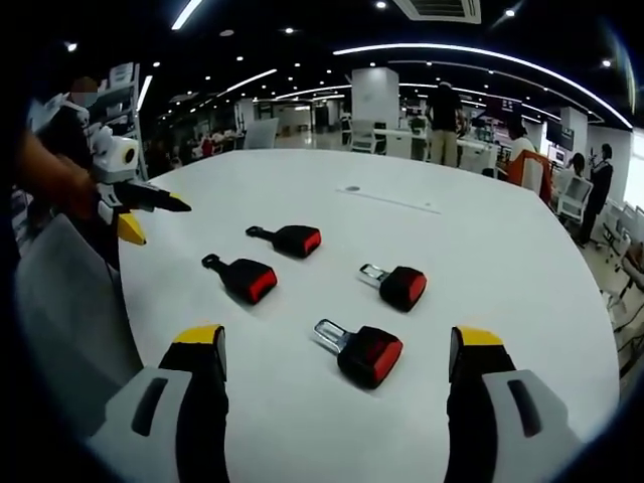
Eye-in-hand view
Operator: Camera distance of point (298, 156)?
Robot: 116.8 cm.
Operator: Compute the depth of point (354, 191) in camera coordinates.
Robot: 60.9 cm.
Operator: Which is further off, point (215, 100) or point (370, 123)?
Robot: Point (215, 100).
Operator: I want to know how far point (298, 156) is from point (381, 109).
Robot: 447.7 cm.
